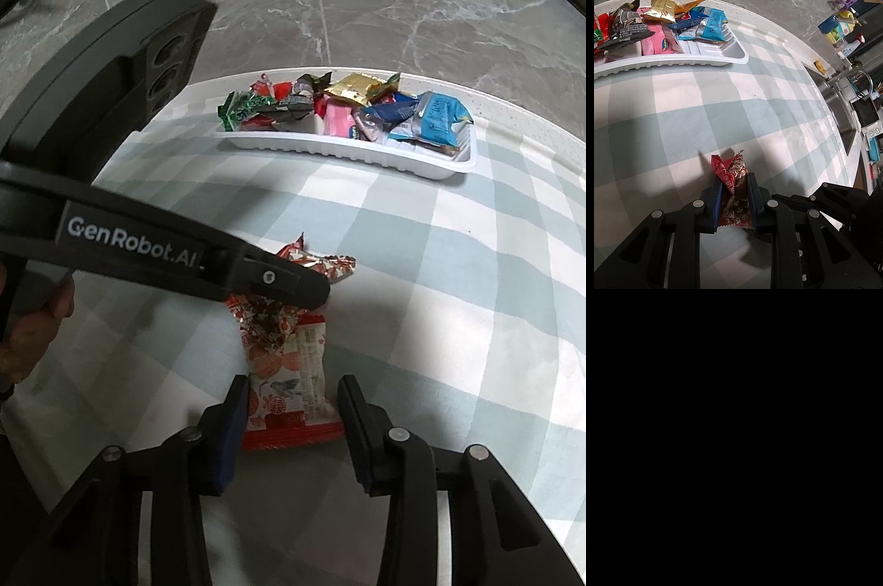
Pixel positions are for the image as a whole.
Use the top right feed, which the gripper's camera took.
spatial distance the white tray at x=717, y=60 to the red snack packet at x=733, y=191 - 0.145 metres
measured depth of the white tray at x=717, y=60 - 0.142 metres
farther target (the point at x=843, y=83, the counter at x=695, y=124) - the point at x=843, y=83
the point at x=749, y=33 minus the point at x=648, y=51 depth - 0.176 metres
closest between the point at x=778, y=76 and the red snack packet at x=733, y=191 - the red snack packet at x=733, y=191
nearest to cam (the point at x=703, y=49|the point at x=637, y=55) - the point at x=637, y=55
estimated depth of the point at x=825, y=118 - 0.334 metres
the point at x=703, y=49–the counter at x=695, y=124 distance - 0.137 metres
